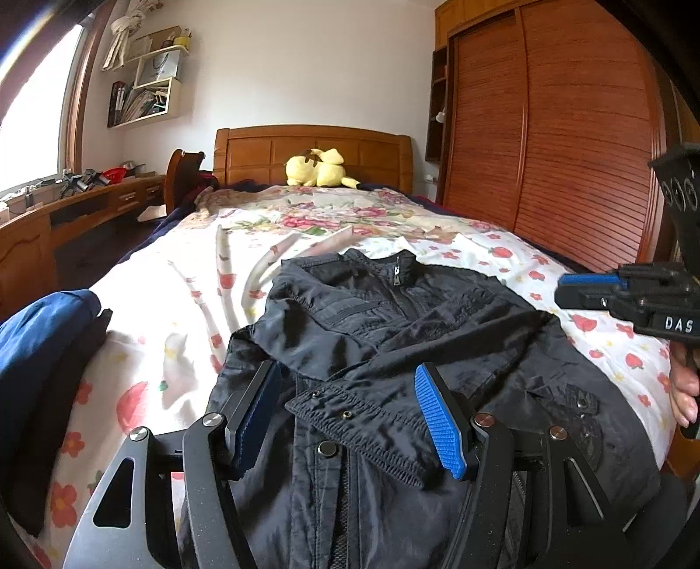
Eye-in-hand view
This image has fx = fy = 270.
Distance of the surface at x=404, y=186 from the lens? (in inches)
~73.8 inches.

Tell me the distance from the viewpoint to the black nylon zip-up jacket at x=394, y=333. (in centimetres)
~33.5 centimetres.

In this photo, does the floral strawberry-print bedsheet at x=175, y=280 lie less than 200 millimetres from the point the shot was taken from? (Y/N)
N.

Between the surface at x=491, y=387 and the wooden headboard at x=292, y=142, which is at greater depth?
The wooden headboard at x=292, y=142.

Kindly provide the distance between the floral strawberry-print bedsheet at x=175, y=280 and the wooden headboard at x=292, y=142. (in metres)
~1.540 metres.

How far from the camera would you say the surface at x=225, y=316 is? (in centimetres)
~35.0 centimetres.

